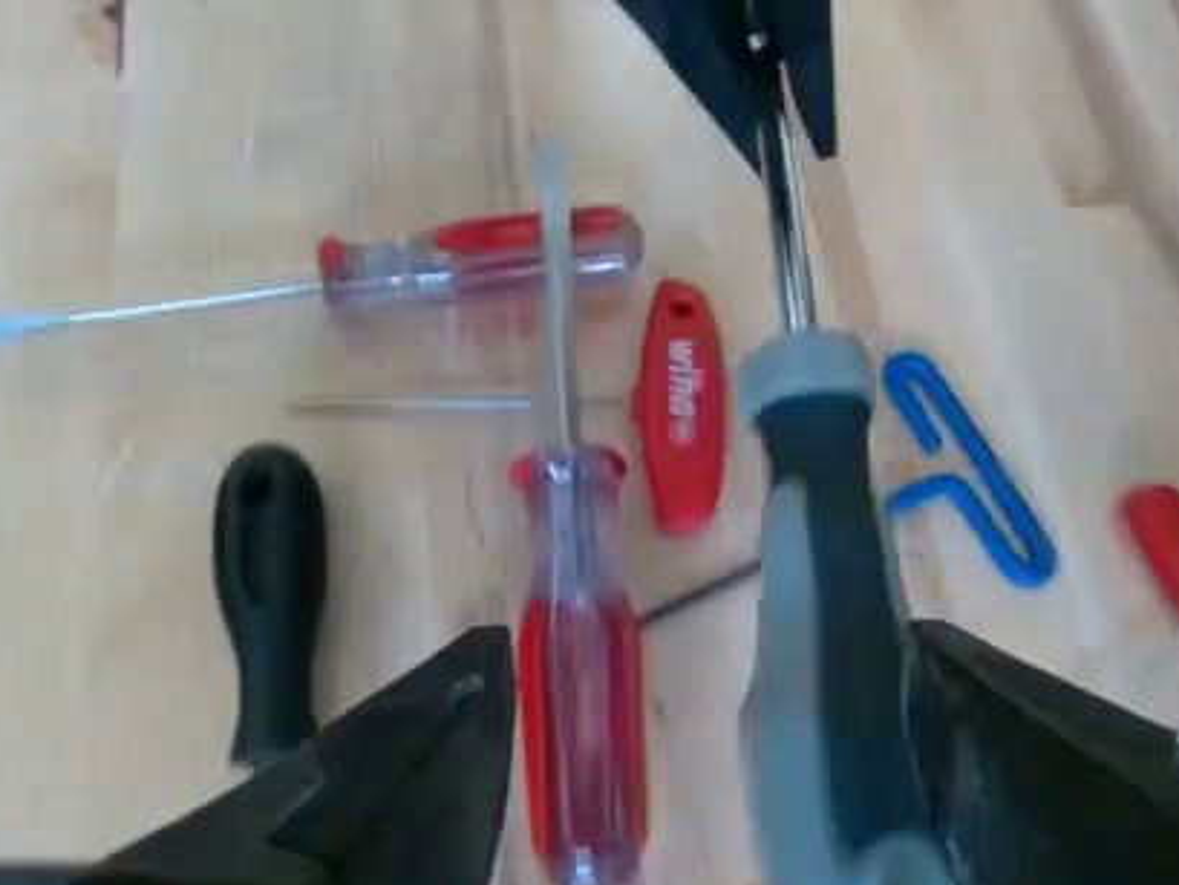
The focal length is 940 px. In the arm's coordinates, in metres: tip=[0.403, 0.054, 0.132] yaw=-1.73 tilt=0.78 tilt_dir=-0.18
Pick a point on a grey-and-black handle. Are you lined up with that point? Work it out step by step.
Grey-and-black handle: pixel (834, 635)
Spot straight below the gripper: (647, 801)
Error right in the image ≈ 0.018 m
Error up in the image ≈ 0.007 m
Image right, in the arm's axes = (cos(yaw), sin(yaw)) = (cos(-1.73), sin(-1.73)) = (-0.159, -0.987)
Image up, in the arm's axes = (-sin(yaw), cos(yaw)) = (0.987, -0.159)
Move = error right × image right + error up × image up = 0.018 × (-0.159, -0.987) + 0.007 × (0.987, -0.159) = (0.004, -0.019) m
New position = tip + move = (0.403, 0.054) + (0.004, -0.019) = (0.407, 0.035) m
Distance to move = √(0.004² + (-0.019)²) = 0.019 m
Lined up (within 0.02 m)? 0.019 < 0.02, so yes
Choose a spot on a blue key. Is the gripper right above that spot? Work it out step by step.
Blue key: pixel (967, 459)
Spot straight below the gripper: (647, 801)
Error right in the image ≈ 0.095 m
Error up in the image ≈ 0.099 m
Image right, in the arm's axes = (cos(yaw), sin(yaw)) = (cos(-1.73), sin(-1.73)) = (-0.159, -0.987)
Image up, in the arm's axes = (-sin(yaw), cos(yaw)) = (0.987, -0.159)
Move = error right × image right + error up × image up = 0.095 × (-0.159, -0.987) + 0.099 × (0.987, -0.159) = (0.083, -0.110) m
New position = tip + move = (0.403, 0.054) + (0.083, -0.110) = (0.486, -0.056) m
Distance to move = √(0.083² + (-0.110)²) = 0.138 m
Lined up (within 0.02 m)? 0.138 ≥ 0.02, so no
